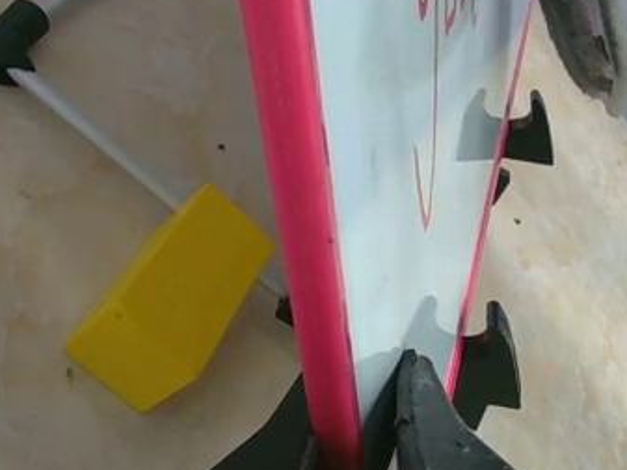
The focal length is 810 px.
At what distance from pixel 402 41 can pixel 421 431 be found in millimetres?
59

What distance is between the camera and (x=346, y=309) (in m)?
0.100

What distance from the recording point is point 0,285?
0.605ft

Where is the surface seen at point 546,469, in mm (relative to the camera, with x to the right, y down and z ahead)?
(88, 88, 293)

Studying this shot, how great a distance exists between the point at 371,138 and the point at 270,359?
0.432 ft

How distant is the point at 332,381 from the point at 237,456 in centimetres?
1.5

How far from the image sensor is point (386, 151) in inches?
4.61

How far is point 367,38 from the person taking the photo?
0.339 ft

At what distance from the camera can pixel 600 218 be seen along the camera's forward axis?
0.445 m

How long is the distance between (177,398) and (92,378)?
0.023 meters

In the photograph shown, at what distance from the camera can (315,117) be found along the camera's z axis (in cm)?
8.4

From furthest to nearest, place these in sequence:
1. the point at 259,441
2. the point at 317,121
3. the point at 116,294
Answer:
the point at 116,294
the point at 259,441
the point at 317,121

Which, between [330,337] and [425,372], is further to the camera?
[425,372]

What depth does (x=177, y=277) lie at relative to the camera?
0.191 metres

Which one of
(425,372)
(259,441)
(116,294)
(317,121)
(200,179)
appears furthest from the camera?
(200,179)

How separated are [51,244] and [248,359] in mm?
61

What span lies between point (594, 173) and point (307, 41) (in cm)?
42.6

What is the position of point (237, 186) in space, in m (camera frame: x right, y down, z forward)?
(-0.023, -0.015, 0.253)

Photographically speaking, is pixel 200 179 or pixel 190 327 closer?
pixel 190 327

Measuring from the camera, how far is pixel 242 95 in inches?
10.92

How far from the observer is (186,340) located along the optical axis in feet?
0.607

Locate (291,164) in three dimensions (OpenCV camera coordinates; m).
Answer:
(-0.002, -0.007, 0.086)
